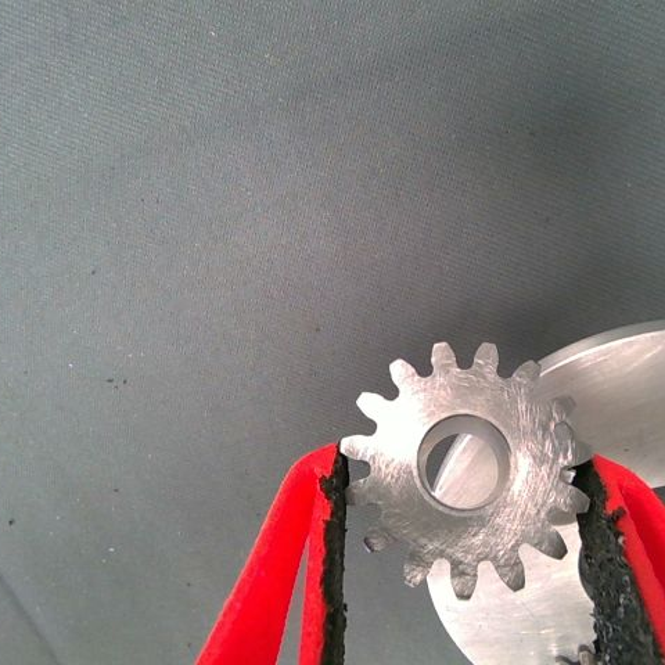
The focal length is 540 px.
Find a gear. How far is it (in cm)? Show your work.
Location: (528, 432)
Edge pixels: (349, 487), (586, 448)
Size in the image = sqrt((586 - 349)**2 + (487 - 448)**2) = 240 px
Actual size ~ 3.8 cm
Depth = focal length * actual size / size in the image = 540 * 3.8 / 240 = 8.6 cm
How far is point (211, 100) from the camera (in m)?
0.121
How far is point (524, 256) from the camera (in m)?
0.128
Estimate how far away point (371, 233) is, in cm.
12.8
